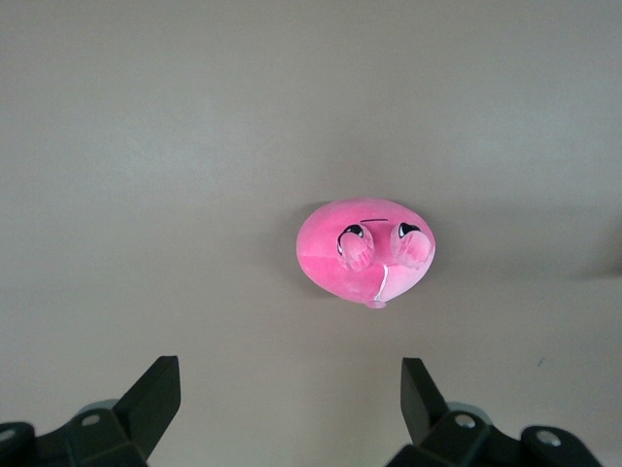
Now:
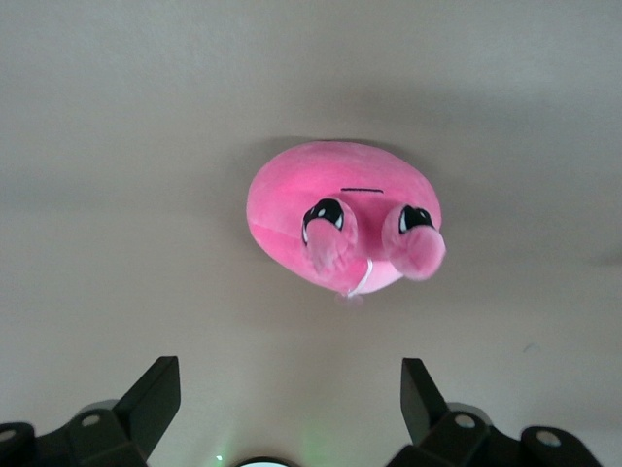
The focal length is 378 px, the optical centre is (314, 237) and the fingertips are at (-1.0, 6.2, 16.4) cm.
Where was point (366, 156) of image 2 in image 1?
[375, 202]
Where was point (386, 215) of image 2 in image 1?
[391, 231]
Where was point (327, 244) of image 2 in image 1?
[354, 245]
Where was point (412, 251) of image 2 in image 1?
[409, 246]
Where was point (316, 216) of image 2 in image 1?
[345, 234]
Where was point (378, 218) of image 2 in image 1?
[386, 236]
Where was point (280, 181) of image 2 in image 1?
[319, 222]
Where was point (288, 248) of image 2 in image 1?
[328, 267]
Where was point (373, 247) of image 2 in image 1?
[386, 255]
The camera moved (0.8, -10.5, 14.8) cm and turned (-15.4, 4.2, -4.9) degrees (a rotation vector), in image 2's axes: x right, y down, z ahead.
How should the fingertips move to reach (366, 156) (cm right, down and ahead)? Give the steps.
Match in image 1: (375, 202)
Lens distortion: small
With the camera's turn undone = (375, 202) rotated by (15.4, -4.2, 4.9) degrees = (357, 100)
Parallax in y = 100 - 156 = -56 px
Pixels from centre = 100 - 237 = -137 px
Depth = (focal length × move down - pixels from centre × move ahead) / parallax = (378 × (-10.5) - (-137) × 14.8) / (-56) = (-3969 - (-2027.6)) / (-56) = -1941.4 / (-56) = 34.7 cm
Right of the camera = (x - centre x) × depth / focal length = (366 - 314) × 34.7 / 378 = 4.8 cm
Down from the camera = (y - centre y) × depth / focal length = (156 - 237) × 34.7 / 378 = -7.4 cm
From the fingertips = (right, down, depth) - fingertips = (4.8, -7.4, 34.7) - (-1.0, 6.2, 16.4) = (5.8, -13.6, 18.3) cm
Between the fingers? no
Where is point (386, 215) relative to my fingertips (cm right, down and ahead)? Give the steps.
Match in image 1: (391, 231)
Lens distortion: small
With the camera's turn undone = (391, 231) rotated by (15.4, -4.2, 4.9) degrees = (369, 133)
Parallax in y = 133 - 215 = -82 px
Pixels from centre = 133 - 237 = -104 px
Depth = (focal length × move down - pixels from centre × move ahead) / parallax = (378 × (-10.5) - (-104) × 14.8) / (-82) = (-3969 - (-1539.2)) / (-82) = -2429.8 / (-82) = 29.6 cm
Right of the camera = (x - centre x) × depth / focal length = (386 - 314) × 29.6 / 378 = 5.6 cm
Down from the camera = (y - centre y) × depth / focal length = (215 - 237) × 29.6 / 378 = -1.7 cm
From the fingertips = (right, down, depth) - fingertips = (5.6, -1.7, 29.6) - (-1.0, 6.2, 16.4) = (6.6, -7.9, 13.2) cm
Between the fingers? no
